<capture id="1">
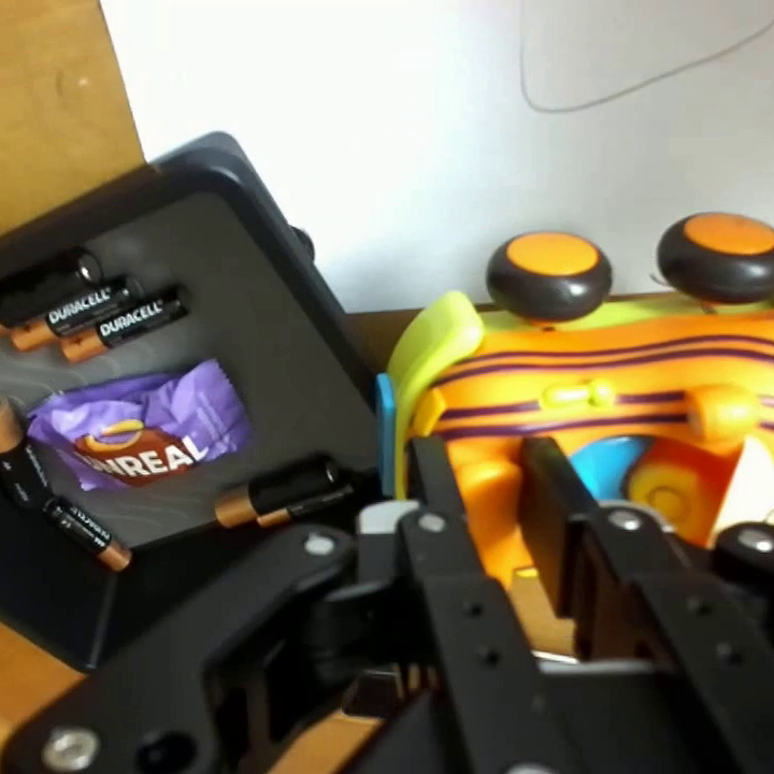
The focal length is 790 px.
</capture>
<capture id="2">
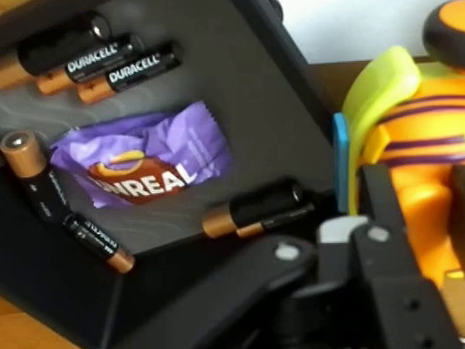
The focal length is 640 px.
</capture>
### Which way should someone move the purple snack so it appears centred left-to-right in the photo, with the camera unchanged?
right

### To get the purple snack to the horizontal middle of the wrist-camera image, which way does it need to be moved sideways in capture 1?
right

